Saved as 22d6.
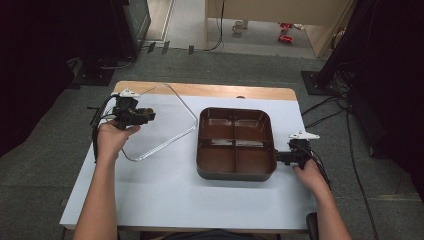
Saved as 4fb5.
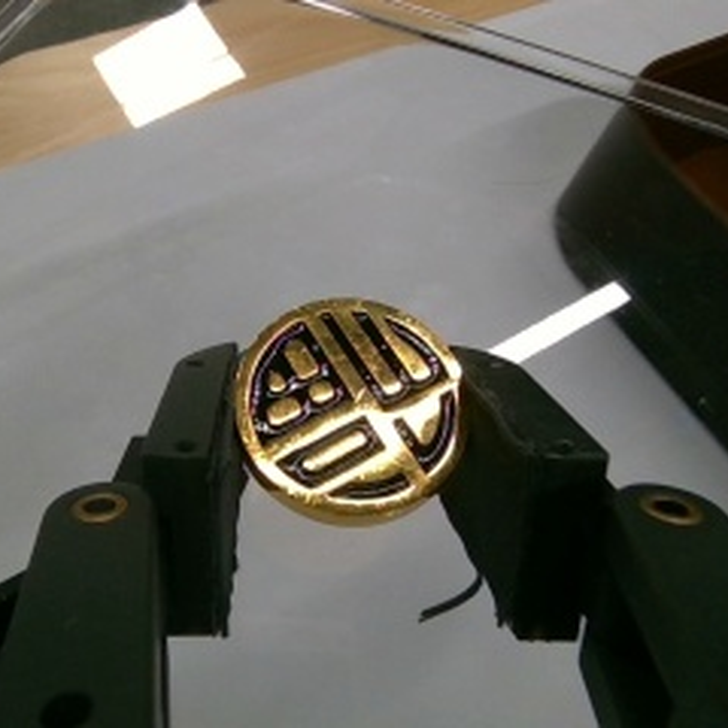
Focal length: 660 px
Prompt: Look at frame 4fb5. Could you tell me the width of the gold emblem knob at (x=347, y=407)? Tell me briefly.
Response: About 31 millimetres, judging by the image.

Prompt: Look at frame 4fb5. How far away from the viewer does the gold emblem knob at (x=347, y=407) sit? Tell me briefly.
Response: Estimated at 92 millimetres.

